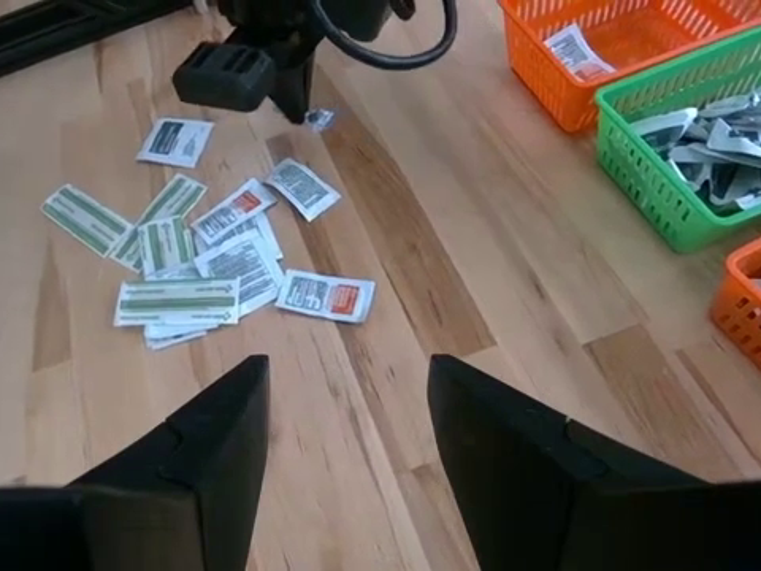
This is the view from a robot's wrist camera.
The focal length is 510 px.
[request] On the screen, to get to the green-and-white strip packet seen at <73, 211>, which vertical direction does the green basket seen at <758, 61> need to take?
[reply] down
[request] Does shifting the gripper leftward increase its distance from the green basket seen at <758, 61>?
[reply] yes
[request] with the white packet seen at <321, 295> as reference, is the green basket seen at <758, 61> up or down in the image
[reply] up
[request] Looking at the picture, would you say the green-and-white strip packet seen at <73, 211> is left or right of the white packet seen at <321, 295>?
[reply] left
